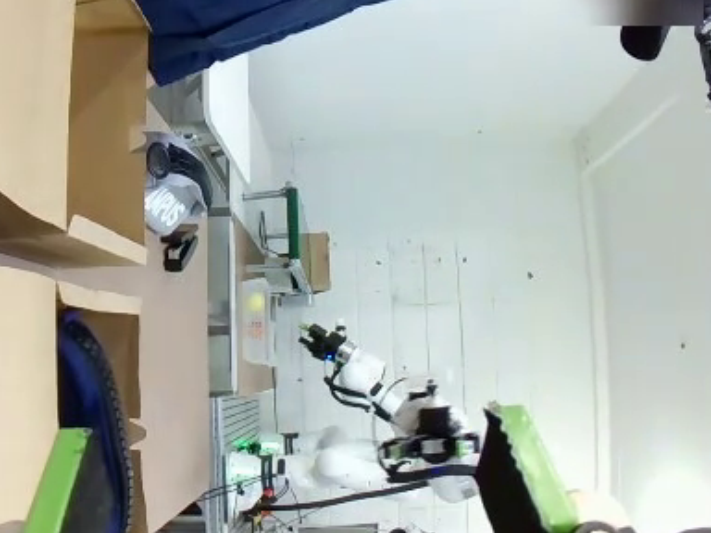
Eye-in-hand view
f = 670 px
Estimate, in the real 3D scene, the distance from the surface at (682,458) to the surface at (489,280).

Around 62.0 in

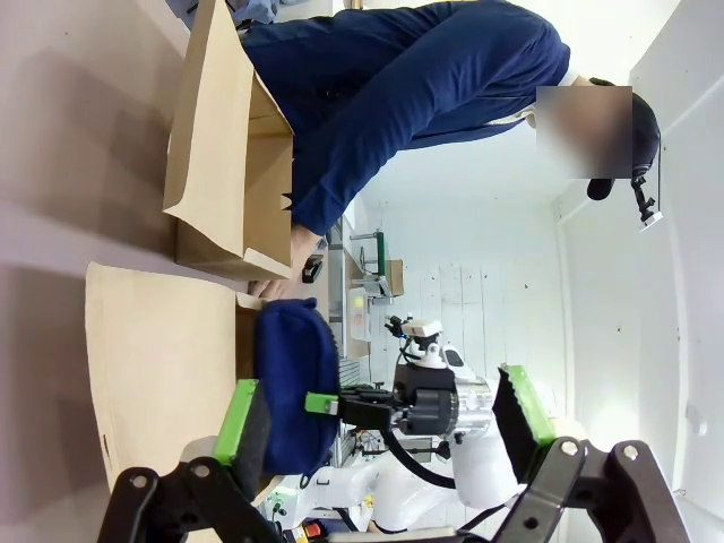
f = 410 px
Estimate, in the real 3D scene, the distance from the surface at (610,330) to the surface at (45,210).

Around 124.9 in

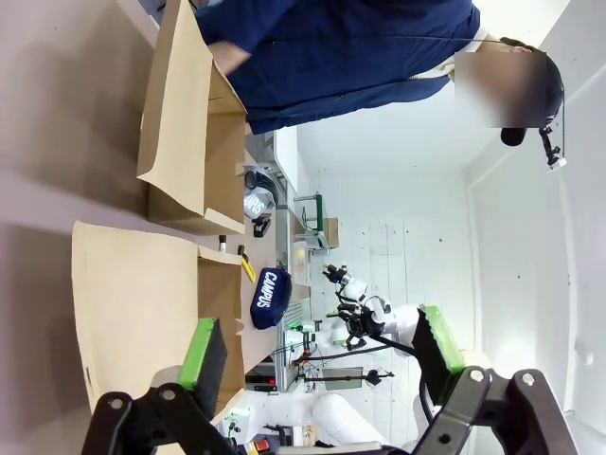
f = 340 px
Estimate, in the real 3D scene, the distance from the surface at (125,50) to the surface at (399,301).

Around 142.2 in

